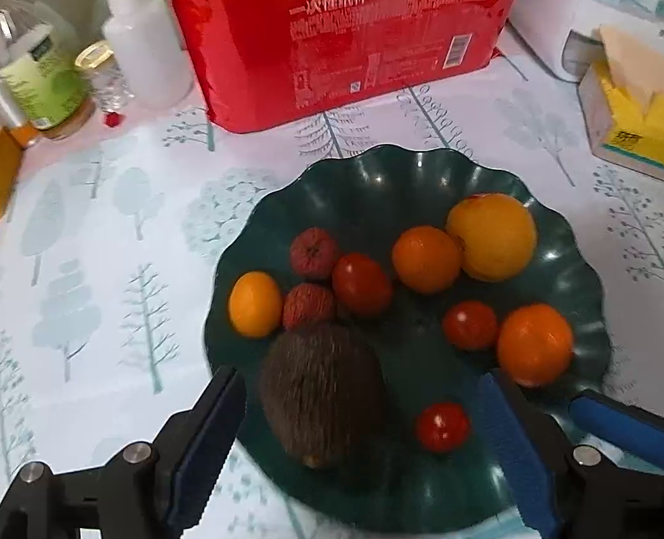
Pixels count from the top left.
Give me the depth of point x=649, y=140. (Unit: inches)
10 in
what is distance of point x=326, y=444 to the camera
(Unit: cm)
17 cm
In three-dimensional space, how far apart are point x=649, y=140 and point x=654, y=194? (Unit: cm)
5 cm
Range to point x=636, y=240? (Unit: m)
0.25 m
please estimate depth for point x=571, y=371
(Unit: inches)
8 in
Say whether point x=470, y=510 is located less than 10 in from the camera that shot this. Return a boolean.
true
